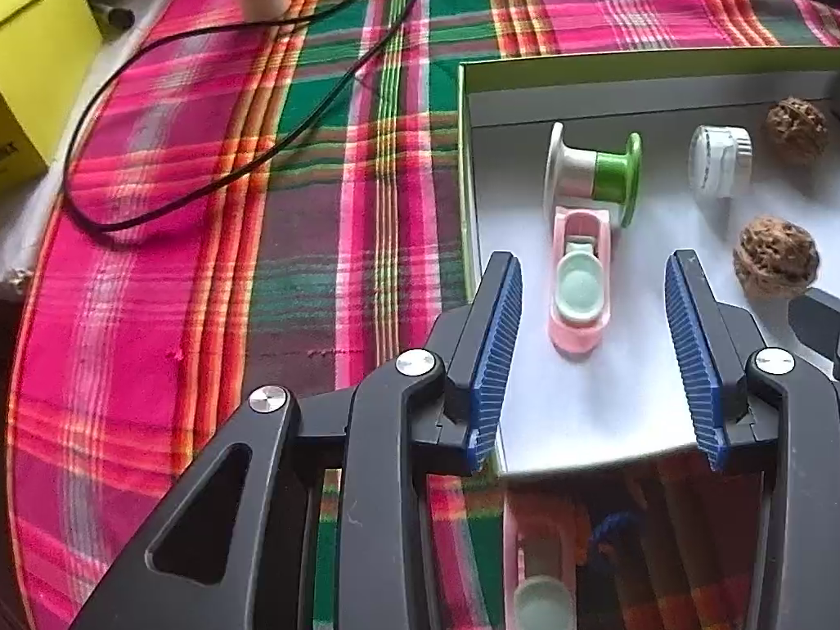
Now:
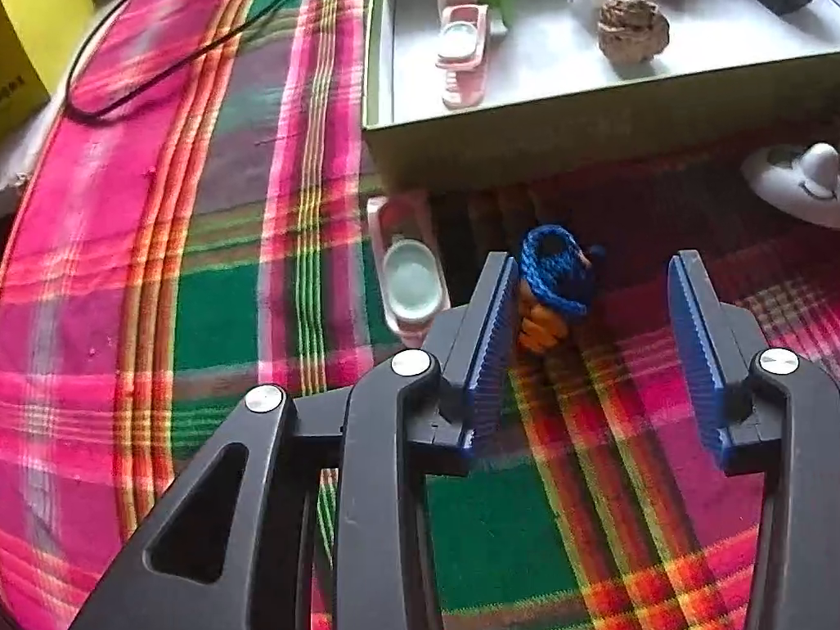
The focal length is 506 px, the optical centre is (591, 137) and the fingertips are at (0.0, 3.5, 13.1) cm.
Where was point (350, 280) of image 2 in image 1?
[459, 563]
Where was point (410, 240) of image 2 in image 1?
[546, 577]
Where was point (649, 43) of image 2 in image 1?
[799, 289]
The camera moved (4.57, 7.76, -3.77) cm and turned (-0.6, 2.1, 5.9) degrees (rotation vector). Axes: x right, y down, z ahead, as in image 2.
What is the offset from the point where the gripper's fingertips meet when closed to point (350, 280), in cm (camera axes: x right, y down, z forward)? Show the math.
Same point in image 1: (459, 563)
Lens distortion: too large to triangulate
Estimated depth: about 13.8 cm
Right of the camera: about -7.4 cm
Down from the camera: about 4.4 cm
From the fingertips = (right, down, depth) - fingertips = (-7.4, 4.4, 13.8) - (0.0, 3.5, 13.1) = (-7.4, 0.9, 0.7) cm
Between the fingers? no
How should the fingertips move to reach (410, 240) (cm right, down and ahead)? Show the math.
Same point in image 1: (546, 577)
Lens distortion: too large to triangulate
Estimated depth: about 12.5 cm
Right of the camera: about -4.8 cm
Down from the camera: about 2.7 cm
From the fingertips = (right, down, depth) - fingertips = (-4.8, 2.7, 12.5) - (0.0, 3.5, 13.1) = (-4.8, -0.8, -0.6) cm
Between the fingers? maybe
